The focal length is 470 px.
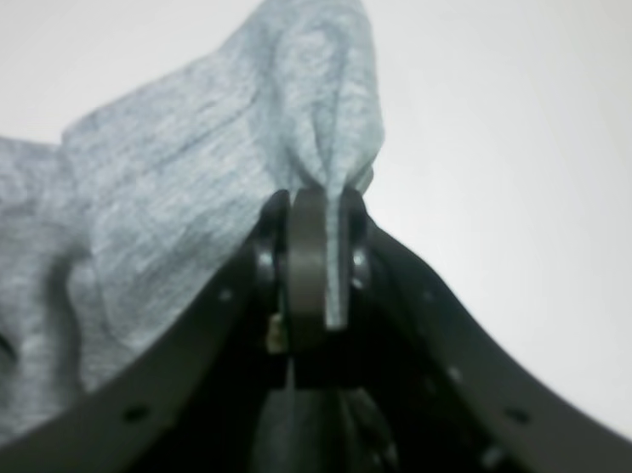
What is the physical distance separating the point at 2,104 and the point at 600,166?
186 millimetres

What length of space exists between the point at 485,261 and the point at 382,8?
9.1 cm

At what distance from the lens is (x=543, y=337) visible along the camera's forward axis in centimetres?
13.2

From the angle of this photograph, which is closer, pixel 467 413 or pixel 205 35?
pixel 467 413

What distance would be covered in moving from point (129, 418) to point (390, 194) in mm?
103

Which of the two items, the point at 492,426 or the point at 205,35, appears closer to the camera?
the point at 492,426

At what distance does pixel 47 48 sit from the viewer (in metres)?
0.155

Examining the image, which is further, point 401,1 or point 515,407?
point 401,1

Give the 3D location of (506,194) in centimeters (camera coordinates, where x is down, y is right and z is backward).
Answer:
(-1.3, 6.0, -14.1)

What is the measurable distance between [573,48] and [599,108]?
0.074 feet

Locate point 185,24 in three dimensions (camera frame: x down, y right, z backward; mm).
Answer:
(-69, -41, -157)

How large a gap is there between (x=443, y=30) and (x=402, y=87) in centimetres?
2.5

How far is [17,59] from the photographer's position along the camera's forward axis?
0.154 meters

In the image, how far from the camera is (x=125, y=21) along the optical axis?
0.515 ft

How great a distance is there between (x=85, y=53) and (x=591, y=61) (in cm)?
16.4

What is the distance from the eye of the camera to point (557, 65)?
0.491 feet

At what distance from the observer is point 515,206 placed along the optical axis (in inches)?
5.51

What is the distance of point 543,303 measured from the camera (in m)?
0.134

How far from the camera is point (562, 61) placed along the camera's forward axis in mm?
150

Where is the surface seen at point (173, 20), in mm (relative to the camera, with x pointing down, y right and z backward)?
(-70, -45, -157)

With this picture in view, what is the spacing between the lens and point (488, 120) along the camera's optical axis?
0.147 metres
